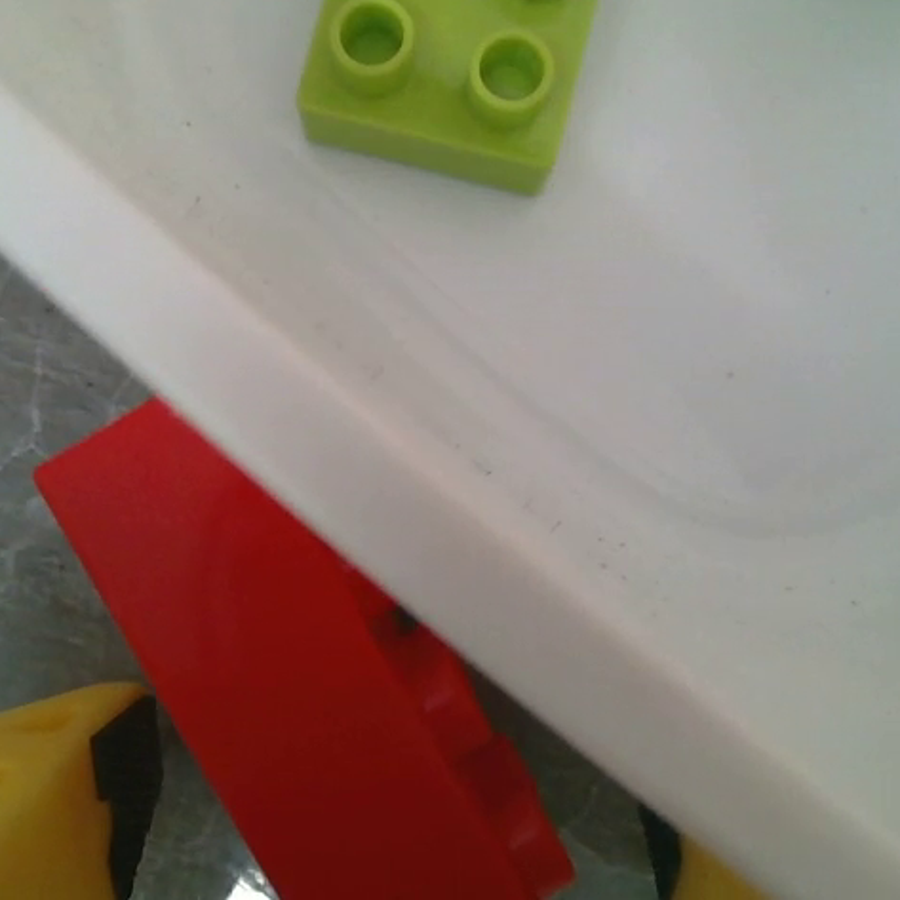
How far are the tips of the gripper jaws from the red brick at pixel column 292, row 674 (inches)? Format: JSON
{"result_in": 1.3}
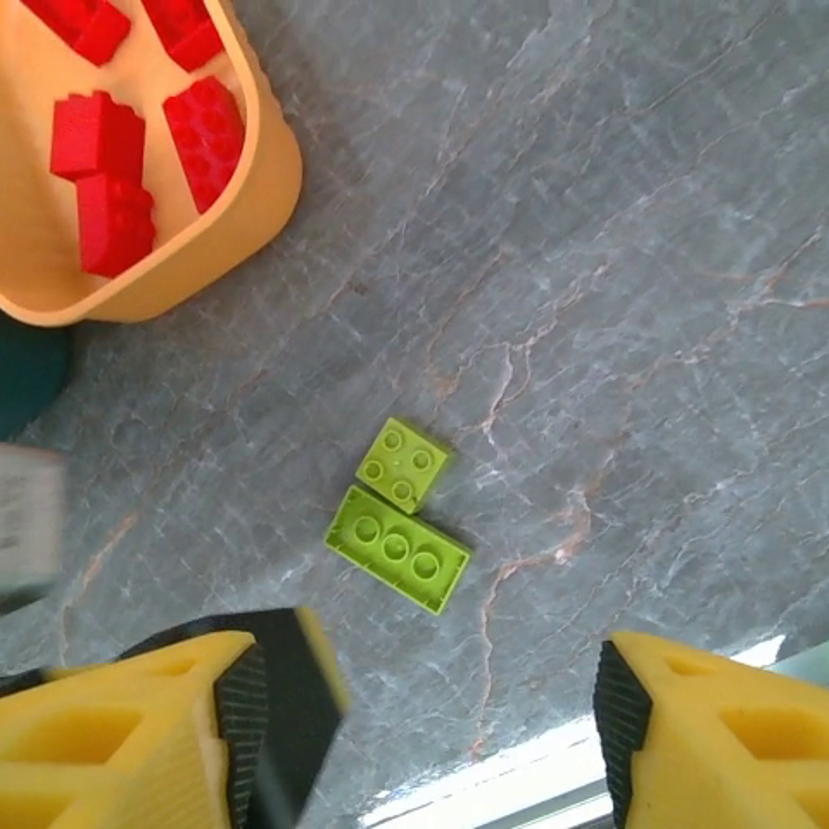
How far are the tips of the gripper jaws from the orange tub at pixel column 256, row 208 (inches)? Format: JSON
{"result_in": 9.8}
